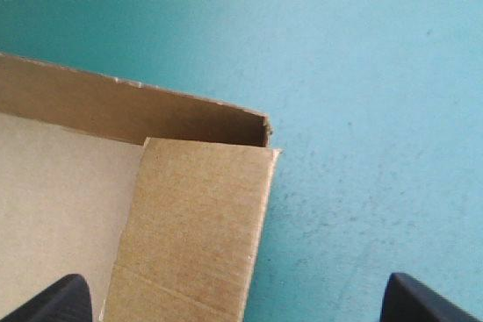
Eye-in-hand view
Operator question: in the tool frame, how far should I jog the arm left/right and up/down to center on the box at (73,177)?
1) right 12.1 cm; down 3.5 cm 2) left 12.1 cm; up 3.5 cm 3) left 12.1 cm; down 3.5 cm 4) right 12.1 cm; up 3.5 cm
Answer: 3
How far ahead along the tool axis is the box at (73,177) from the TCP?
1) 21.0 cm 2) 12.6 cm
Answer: 1
